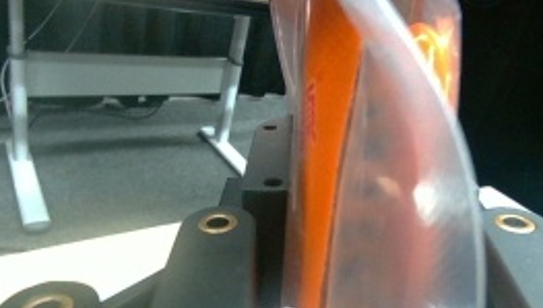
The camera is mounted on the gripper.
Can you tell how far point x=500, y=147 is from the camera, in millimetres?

1242 mm, roughly.

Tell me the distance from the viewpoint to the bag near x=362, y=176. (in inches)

I'd say 2.8 in.

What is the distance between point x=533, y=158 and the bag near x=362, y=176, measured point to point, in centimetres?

Close to 129.0 cm.

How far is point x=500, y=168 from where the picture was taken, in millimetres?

I'd estimate 1237 mm.

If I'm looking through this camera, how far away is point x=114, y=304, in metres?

About 0.068 m from the camera.

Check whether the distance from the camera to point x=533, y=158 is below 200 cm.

yes

